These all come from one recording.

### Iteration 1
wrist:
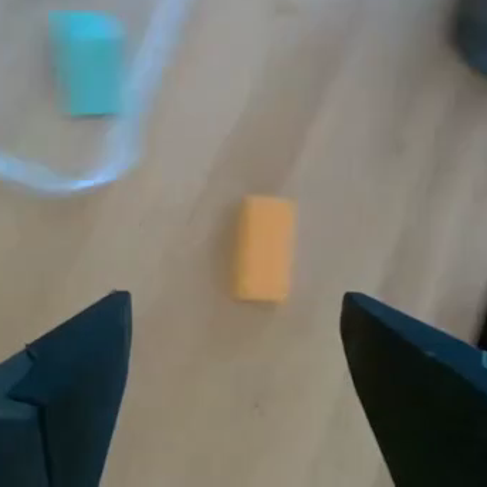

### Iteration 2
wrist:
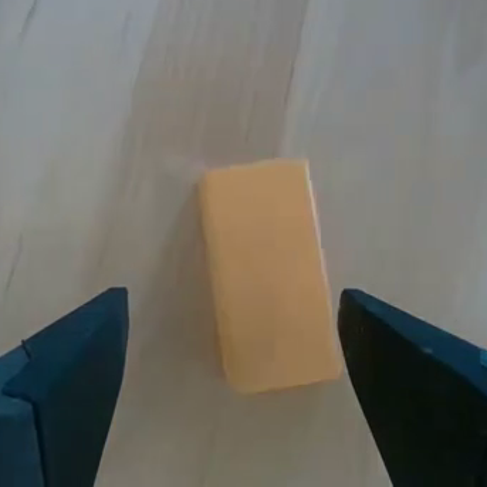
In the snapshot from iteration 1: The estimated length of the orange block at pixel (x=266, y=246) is 6 centimeters.
